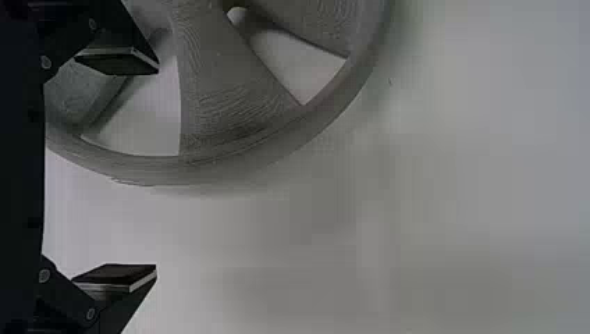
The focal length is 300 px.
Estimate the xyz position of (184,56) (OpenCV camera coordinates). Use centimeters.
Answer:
(-8.0, -8.1, 21.4)

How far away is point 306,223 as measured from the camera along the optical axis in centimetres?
20.6

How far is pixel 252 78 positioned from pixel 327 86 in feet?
0.21

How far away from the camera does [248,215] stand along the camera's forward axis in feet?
0.69

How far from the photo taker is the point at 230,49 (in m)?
0.21

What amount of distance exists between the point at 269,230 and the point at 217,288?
0.05 metres

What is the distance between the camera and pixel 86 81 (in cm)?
21.6

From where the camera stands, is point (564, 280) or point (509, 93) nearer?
point (564, 280)

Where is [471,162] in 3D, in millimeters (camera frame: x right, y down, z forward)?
(120, -5, 206)

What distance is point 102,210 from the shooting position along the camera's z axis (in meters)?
0.22

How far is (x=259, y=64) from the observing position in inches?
8.45

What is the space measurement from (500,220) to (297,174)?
0.14 meters

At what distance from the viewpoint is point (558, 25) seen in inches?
8.59

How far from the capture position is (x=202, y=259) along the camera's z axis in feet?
0.68

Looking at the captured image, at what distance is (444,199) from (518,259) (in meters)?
0.06

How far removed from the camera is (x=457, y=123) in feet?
0.69

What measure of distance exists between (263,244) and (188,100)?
0.372 ft

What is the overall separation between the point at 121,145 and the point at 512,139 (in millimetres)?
282

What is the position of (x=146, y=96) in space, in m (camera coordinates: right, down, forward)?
(-0.115, -0.056, 0.230)
